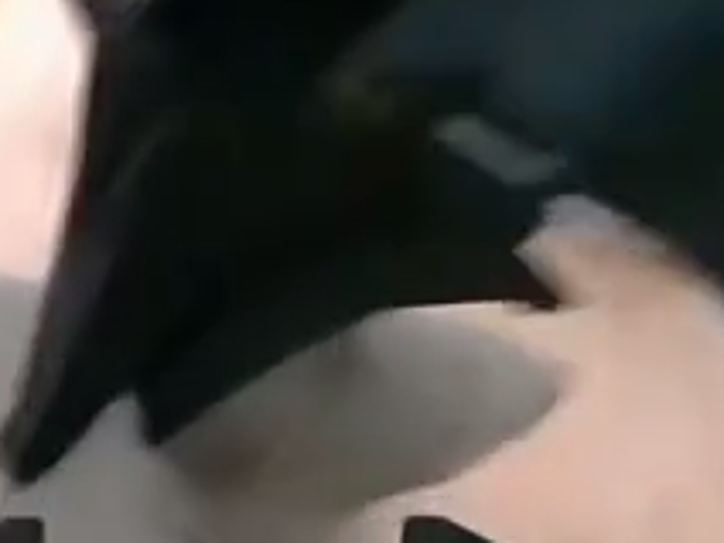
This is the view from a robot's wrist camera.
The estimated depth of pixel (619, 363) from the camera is 15 in.
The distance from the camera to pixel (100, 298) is 6 in.
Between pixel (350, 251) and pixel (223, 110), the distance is 1 in.
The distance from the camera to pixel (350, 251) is 6 in.
